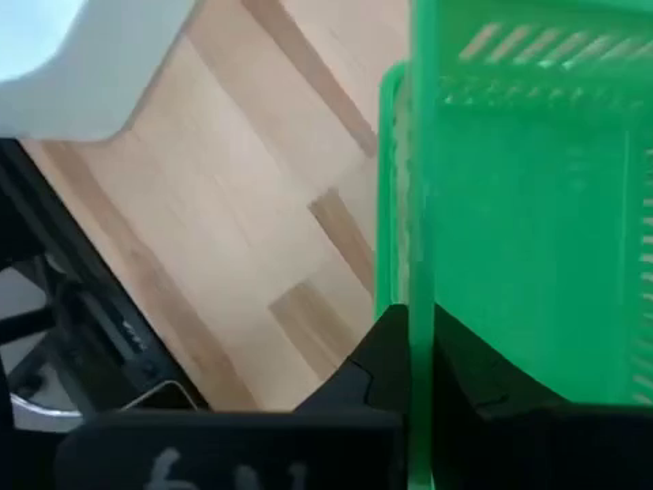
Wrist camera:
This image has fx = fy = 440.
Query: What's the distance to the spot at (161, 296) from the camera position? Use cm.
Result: Around 22.1 cm.
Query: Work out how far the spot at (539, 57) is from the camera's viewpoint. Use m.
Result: Around 0.127 m.
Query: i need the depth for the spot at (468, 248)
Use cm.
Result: Around 16.1 cm.
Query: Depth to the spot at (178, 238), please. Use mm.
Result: Around 216 mm.
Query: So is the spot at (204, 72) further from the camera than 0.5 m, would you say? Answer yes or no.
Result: No.
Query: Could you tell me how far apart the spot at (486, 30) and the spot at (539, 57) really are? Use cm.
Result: Around 2.7 cm.
